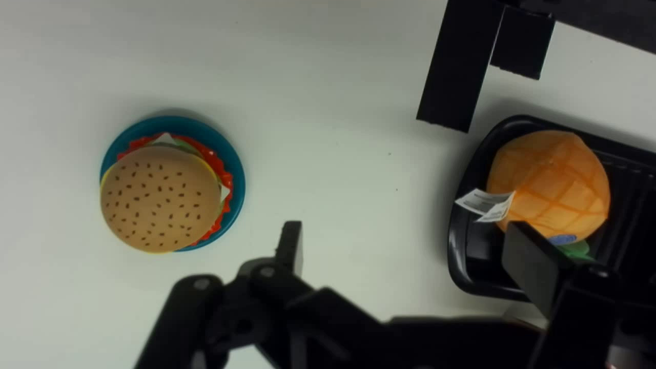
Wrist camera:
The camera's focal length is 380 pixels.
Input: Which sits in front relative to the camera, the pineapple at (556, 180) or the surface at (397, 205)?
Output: The pineapple at (556, 180)
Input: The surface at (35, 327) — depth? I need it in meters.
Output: 0.284 meters
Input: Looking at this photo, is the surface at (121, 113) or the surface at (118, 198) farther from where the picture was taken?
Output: The surface at (121, 113)
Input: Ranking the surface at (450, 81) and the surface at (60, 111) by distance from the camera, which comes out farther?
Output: The surface at (450, 81)
